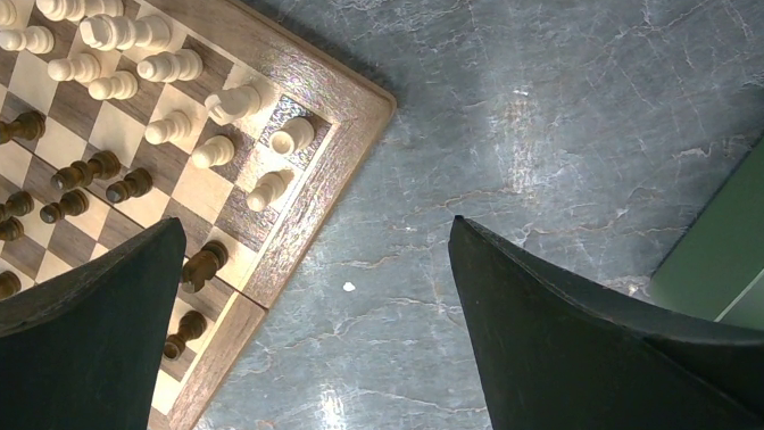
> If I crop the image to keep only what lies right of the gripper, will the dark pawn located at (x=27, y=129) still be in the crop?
no
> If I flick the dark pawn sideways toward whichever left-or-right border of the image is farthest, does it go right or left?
right
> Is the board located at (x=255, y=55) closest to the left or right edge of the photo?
left
